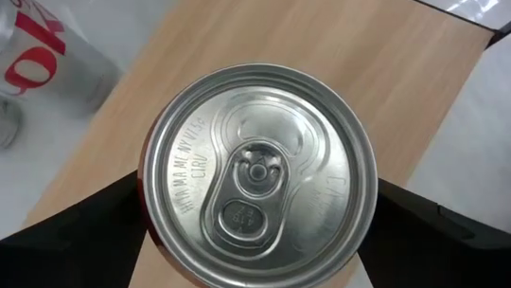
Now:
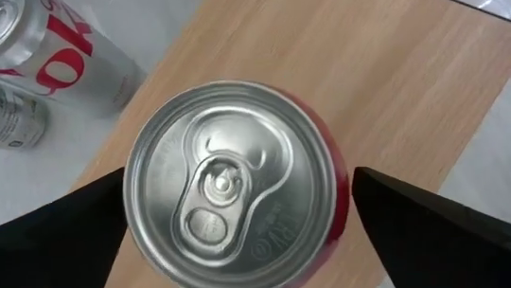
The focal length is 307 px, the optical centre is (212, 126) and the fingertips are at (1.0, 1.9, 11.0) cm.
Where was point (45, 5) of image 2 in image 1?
[13, 1]
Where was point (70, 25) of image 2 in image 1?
[41, 22]
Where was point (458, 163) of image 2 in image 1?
[423, 158]
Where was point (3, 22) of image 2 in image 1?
out of view
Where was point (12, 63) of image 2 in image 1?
out of view
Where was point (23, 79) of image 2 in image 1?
out of view
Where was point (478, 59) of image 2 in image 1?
[441, 58]
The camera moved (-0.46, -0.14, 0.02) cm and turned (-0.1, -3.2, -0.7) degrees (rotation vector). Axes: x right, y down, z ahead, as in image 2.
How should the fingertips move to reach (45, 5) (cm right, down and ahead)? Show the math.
In image 1: (13, 1)
Lens distortion: small
Corrected for the turn = (13, 1) rotated by (0.1, 3.2, 0.7) degrees = (38, 2)
Shift in x = 38 − 45 = -7 px, too small to triangulate
Depth ≈ 17.9 cm
Right of the camera = (x − centre x) × depth ÷ focal length = (45 − 212) × 17.9 ÷ 307 = -9.7 cm
Down from the camera = (y − centre y) × depth ÷ focal length = (5 − 126) × 17.9 ÷ 307 = -7.1 cm
Offset = (right, down, depth) − fingertips = (-9.7, -7.1, 17.9) − (1.0, 1.9, 11.0) = (-10.7, -9.0, 6.9) cm
Between the fingers? no
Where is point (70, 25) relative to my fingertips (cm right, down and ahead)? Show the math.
In image 1: (41, 22)
Lens distortion: small
Corrected for the turn = (41, 22) rotated by (0.1, 3.2, 0.7) degrees = (64, 22)
Shift in x = 64 − 70 = -6 px, too small to triangulate
Depth ≈ 19.5 cm
Right of the camera = (x − centre x) × depth ÷ focal length = (70 − 212) × 19.5 ÷ 307 = -9.0 cm
Down from the camera = (y − centre y) × depth ÷ focal length = (25 − 126) × 19.5 ÷ 307 = -6.4 cm
Offset = (right, down, depth) − fingertips = (-9.0, -6.4, 19.5) − (1.0, 1.9, 11.0) = (-10.0, -8.3, 8.5) cm
Between the fingers? no
